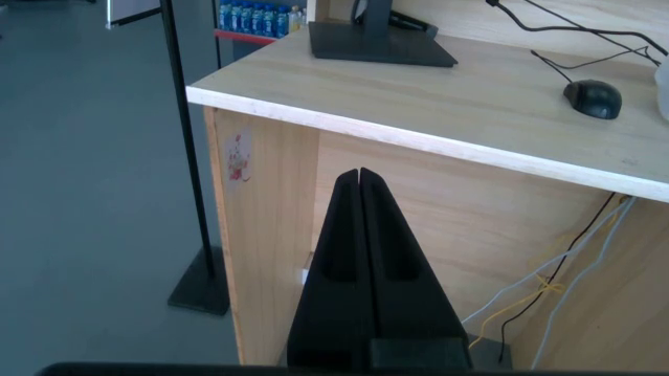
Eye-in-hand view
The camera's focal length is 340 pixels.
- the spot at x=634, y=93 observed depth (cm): 50.9
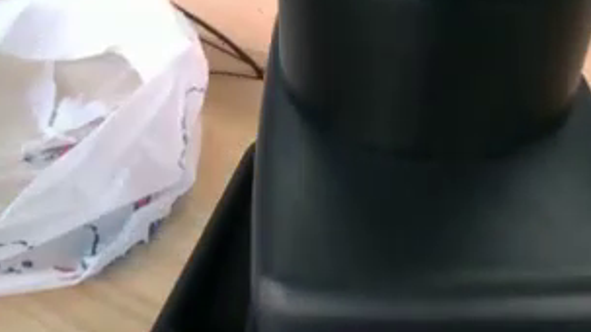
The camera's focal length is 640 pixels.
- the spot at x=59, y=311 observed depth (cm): 33.3
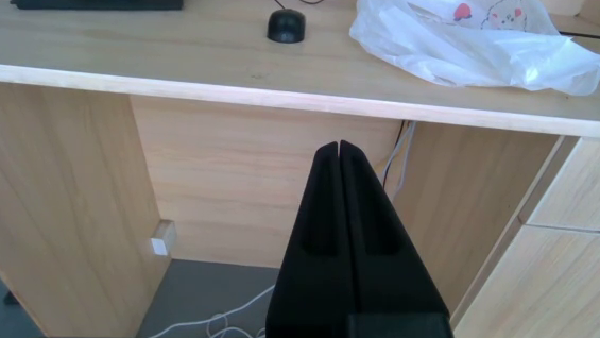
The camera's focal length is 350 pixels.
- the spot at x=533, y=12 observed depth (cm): 45.4
